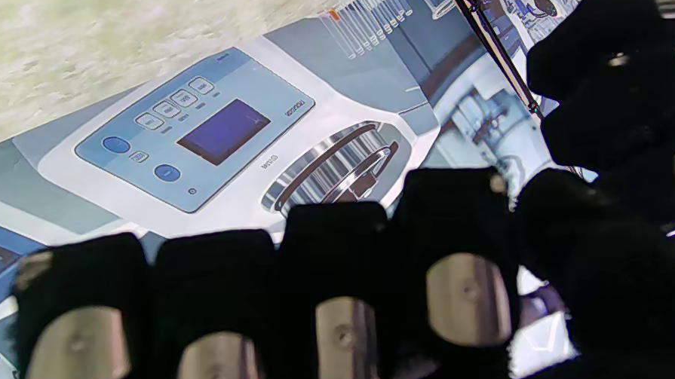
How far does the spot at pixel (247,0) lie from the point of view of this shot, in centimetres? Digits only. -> 47.9
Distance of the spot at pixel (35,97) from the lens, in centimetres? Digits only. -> 36.2
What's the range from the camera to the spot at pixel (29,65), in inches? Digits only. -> 12.1
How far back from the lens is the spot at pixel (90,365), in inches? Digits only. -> 2.9
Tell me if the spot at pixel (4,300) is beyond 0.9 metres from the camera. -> no
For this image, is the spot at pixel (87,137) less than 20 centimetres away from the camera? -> no
